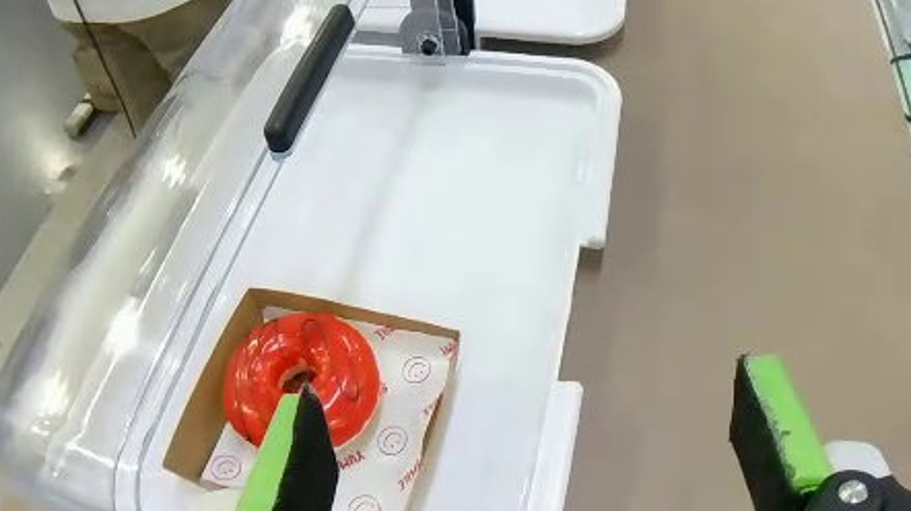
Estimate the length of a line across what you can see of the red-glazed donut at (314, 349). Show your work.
Real size ≈ 8.9 cm
Edge pixels: (227, 377), (380, 381)
Apparent size = √((380 - 227)² + (381 - 377)²) = 153 px
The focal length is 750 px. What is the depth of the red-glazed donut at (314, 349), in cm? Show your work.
Distance from the camera = focal length × real size / apparent size = 750 × 8.9 / 153 = 43.6 cm
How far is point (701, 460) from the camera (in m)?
0.399
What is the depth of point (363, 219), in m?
0.511
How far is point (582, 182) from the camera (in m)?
0.526
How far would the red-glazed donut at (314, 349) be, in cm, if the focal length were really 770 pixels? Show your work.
Distance from the camera = focal length × real size / apparent size = 770 × 8.9 / 153 = 44.8 cm
